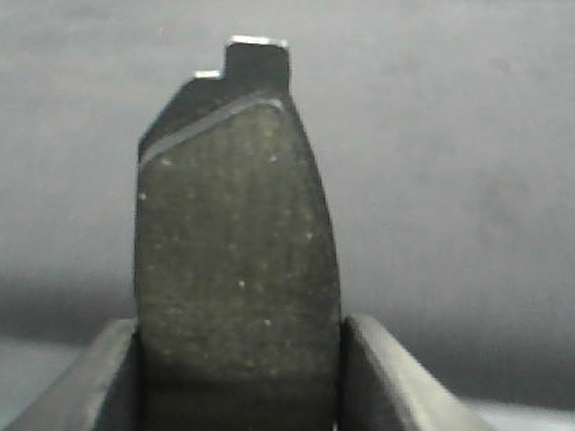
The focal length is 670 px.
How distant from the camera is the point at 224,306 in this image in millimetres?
115

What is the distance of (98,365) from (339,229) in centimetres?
43.2

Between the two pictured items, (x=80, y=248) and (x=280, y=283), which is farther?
(x=80, y=248)

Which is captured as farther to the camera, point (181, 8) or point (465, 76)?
point (181, 8)

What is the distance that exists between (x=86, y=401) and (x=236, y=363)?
3.3 cm

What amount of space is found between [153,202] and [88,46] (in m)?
0.759

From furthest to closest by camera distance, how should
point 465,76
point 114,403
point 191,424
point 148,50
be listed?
point 148,50 > point 465,76 > point 191,424 > point 114,403

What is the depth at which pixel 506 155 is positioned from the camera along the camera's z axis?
23.77 inches

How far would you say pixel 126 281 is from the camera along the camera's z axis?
0.497 meters

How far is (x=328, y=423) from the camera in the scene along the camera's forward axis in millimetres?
126

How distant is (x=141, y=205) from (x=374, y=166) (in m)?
0.492

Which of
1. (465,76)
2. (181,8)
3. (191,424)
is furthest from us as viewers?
(181,8)

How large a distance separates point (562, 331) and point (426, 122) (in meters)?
0.259

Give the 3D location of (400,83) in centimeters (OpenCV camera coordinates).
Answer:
(11.9, -14.0, 71.4)

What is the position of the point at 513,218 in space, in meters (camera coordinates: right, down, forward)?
(0.174, 0.002, 0.534)

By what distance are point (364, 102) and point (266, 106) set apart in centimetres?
58.5

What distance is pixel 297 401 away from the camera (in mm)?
119

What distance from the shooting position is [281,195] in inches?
4.52

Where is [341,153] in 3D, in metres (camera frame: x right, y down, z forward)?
(0.049, -0.056, 0.612)

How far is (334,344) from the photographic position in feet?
0.407

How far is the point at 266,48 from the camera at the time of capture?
123 millimetres

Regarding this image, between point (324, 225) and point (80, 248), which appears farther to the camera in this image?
point (80, 248)

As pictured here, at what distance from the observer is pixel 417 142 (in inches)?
24.53
